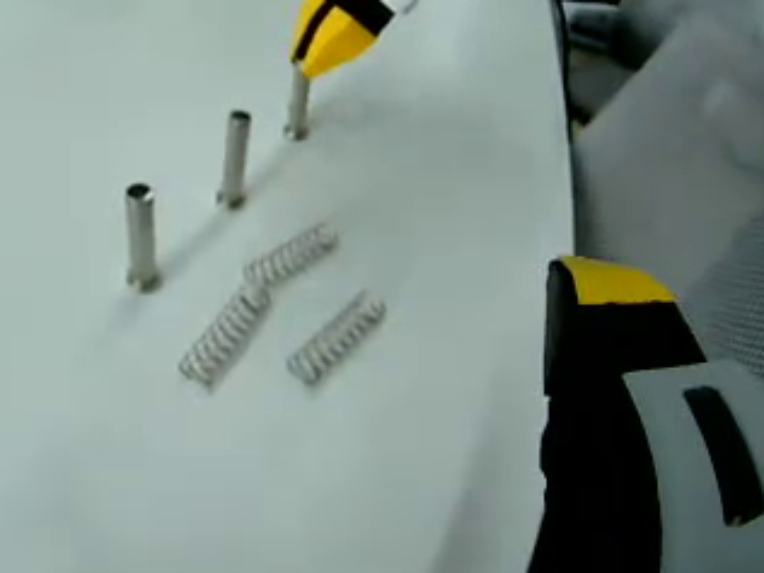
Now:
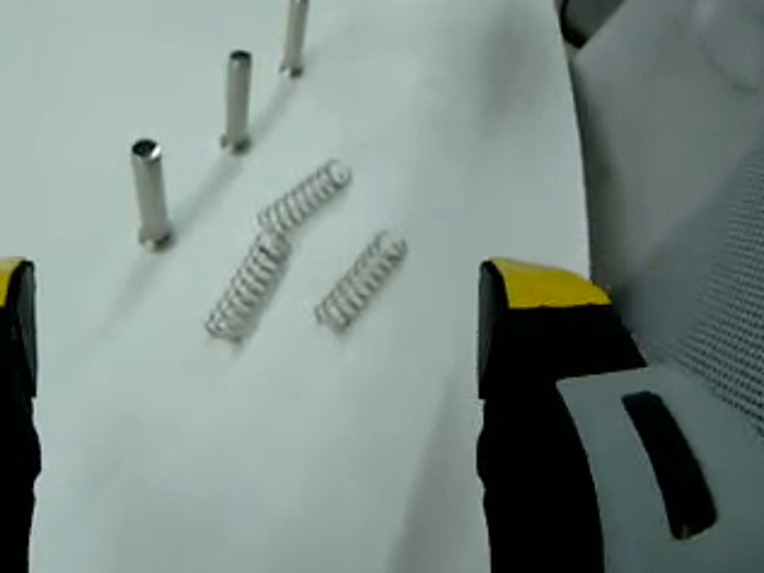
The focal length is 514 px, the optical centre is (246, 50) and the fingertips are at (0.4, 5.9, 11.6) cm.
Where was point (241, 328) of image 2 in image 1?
[214, 372]
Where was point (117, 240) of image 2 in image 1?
[104, 277]
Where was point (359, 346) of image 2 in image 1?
[328, 400]
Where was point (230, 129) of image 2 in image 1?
[227, 185]
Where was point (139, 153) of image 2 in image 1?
[133, 195]
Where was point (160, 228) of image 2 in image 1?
[148, 270]
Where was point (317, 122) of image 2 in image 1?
[311, 185]
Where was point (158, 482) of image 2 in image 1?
[118, 506]
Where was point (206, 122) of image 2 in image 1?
[203, 177]
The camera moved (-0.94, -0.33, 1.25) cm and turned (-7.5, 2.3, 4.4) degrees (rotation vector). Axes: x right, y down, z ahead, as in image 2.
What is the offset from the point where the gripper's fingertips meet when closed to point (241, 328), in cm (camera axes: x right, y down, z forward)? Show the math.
Match in image 1: (214, 372)
Lens distortion: too large to triangulate
Depth by eye ≈ 18.6 cm
Right of the camera ≈ -0.2 cm
Down from the camera ≈ 11.3 cm
Offset = (right, down, depth) − fingertips = (-0.2, 11.3, 18.6) − (0.4, 5.9, 11.6) = (-0.6, 5.4, 7.0) cm
Would closing now pinch that exact spot? no
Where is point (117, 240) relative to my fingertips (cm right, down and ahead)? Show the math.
Match in image 1: (104, 277)
Lens distortion: too large to triangulate
Depth by eye ≈ 21.9 cm
Right of the camera ≈ -5.9 cm
Down from the camera ≈ 8.8 cm
Offset = (right, down, depth) − fingertips = (-5.9, 8.8, 21.9) − (0.4, 5.9, 11.6) = (-6.3, 2.9, 10.3) cm
Would closing now pinch that exact spot? no
